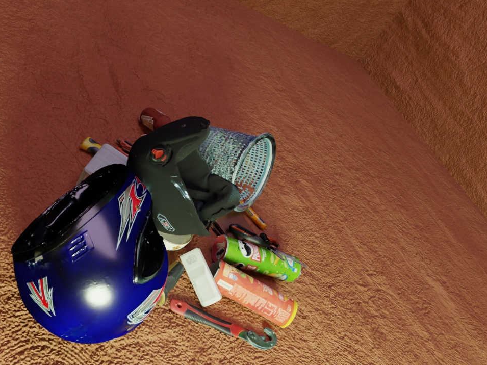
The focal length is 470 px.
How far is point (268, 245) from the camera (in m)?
1.169
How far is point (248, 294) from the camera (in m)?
1.052
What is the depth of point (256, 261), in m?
1.151
